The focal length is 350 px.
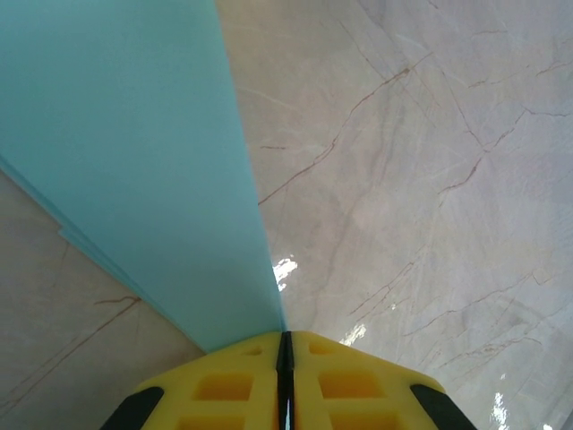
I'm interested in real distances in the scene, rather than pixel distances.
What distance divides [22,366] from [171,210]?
38mm

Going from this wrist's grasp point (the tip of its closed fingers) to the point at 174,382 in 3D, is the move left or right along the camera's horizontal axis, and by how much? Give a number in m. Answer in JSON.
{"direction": "left", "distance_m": 0.020}

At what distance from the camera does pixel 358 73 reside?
9.5cm

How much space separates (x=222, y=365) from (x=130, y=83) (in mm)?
56

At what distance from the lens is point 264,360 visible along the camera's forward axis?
0.072 m

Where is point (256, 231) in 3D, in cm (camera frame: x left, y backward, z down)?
(0.6, -8.4, 0.4)

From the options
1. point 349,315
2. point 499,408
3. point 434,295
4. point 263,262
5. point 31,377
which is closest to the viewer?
point 31,377

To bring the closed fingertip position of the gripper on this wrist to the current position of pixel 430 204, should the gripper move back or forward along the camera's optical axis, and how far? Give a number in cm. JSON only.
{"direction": "forward", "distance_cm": 2.9}

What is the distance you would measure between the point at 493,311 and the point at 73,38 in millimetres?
187

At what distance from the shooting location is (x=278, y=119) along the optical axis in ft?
0.272

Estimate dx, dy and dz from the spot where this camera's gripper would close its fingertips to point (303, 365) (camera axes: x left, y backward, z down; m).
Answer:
(-0.003, 0.023, -0.006)

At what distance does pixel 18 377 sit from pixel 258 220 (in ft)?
0.177

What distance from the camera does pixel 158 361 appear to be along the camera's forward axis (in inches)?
2.97

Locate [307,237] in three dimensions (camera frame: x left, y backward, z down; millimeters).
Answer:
(-7, -93, 6)

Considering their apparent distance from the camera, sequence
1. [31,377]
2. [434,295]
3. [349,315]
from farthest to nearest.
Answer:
[434,295], [349,315], [31,377]

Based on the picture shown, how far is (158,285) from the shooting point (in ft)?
0.236

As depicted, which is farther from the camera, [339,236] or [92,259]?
[339,236]

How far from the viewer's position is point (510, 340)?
18.2 centimetres

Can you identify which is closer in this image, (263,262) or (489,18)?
(263,262)

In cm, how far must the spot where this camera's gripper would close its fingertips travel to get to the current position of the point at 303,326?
0.8

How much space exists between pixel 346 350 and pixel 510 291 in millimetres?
139

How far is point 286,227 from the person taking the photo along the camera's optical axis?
89mm

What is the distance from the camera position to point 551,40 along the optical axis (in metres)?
0.154

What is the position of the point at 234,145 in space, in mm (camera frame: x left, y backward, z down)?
(10, -77, -15)

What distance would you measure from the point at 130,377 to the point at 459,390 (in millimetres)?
148

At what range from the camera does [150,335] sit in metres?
0.074

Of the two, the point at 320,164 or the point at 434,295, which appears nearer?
the point at 320,164
